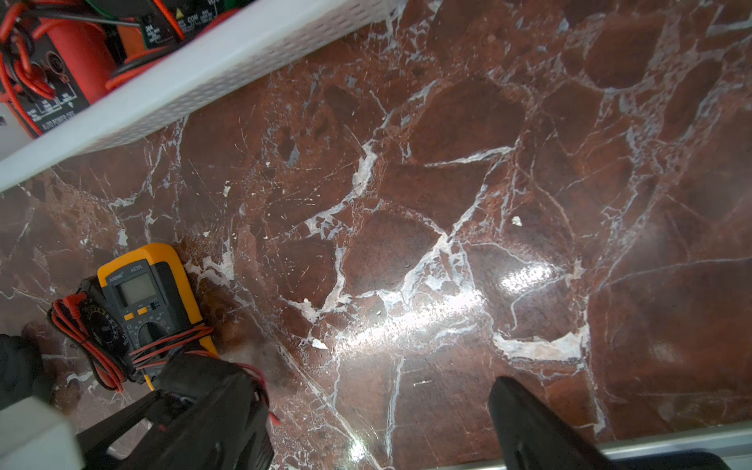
How big is the gap between the gripper tips and the yellow-cased multimeter at 150,293 (centimeters)? Round it. Number only. 26
Does the basket at 204,78 appear on the left or right relative to the tool tip? left
How much further along its pointing direction must the tool tip go to reach the level of the basket at 204,78 (centimeters)? Round it. Number only. 6
